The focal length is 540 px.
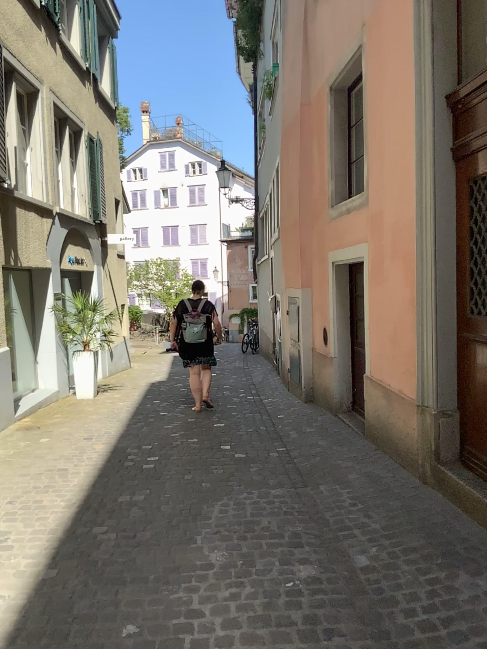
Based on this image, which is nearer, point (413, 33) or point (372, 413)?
point (413, 33)

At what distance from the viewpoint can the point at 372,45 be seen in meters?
4.31

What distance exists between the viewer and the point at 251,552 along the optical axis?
285cm

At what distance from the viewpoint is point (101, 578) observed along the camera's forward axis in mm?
2602

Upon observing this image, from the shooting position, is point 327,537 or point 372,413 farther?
point 372,413

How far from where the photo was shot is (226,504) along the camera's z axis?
3.53m

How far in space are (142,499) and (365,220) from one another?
9.44 feet

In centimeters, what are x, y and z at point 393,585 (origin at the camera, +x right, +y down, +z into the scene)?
(68, 120, 246)

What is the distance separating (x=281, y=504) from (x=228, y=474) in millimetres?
748

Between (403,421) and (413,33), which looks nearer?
(413,33)

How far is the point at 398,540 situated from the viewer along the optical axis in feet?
9.45

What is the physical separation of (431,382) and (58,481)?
2779 mm

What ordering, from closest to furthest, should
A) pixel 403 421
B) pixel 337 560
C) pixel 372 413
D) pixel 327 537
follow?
pixel 337 560
pixel 327 537
pixel 403 421
pixel 372 413

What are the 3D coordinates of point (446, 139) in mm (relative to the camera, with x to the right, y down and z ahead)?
(1251, -1135, 3350)

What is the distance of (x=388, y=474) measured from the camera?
386 centimetres

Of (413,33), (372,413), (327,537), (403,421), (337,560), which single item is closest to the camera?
(337,560)

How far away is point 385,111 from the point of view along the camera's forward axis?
411 centimetres

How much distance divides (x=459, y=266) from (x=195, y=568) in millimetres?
2320

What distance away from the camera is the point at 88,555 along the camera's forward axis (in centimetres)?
283

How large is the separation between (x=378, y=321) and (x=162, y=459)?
2.14 meters

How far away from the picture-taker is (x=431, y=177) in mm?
3430

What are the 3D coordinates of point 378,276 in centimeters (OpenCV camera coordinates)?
(108, -37, 436)

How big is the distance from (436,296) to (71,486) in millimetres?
2875
